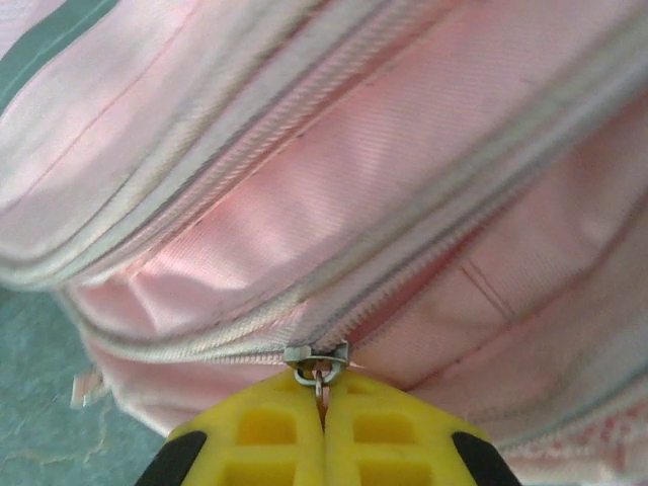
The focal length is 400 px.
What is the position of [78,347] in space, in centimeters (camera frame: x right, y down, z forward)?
(-15.1, 6.5, 23.6)

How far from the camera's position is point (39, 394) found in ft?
0.817

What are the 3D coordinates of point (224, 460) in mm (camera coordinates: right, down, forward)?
(-15, 32, 58)

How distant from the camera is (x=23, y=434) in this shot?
0.253m

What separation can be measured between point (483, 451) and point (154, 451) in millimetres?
205

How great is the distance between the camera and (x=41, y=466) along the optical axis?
0.245 metres

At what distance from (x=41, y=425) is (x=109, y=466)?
64mm

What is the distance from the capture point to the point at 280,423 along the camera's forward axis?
7.2 cm

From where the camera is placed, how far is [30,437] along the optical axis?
25.0 cm

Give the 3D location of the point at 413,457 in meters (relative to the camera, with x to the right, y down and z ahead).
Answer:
(0.013, 0.032, 0.059)

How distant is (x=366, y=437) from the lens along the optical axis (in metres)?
0.072

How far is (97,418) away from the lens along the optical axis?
0.227 m

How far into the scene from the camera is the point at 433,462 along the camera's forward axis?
0.057 m

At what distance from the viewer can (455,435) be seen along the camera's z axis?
6.3cm

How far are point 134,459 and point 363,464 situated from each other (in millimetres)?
210
